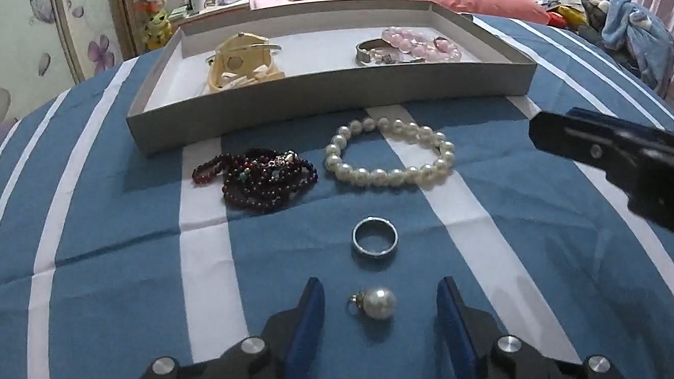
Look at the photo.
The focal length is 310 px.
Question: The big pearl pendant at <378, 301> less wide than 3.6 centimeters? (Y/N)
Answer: Y

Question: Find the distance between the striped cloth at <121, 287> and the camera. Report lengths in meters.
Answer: ~0.113 meters

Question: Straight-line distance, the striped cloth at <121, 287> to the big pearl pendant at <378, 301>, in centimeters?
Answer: ~13.0 centimeters

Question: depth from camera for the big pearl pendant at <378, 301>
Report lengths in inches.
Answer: ~4.7 inches

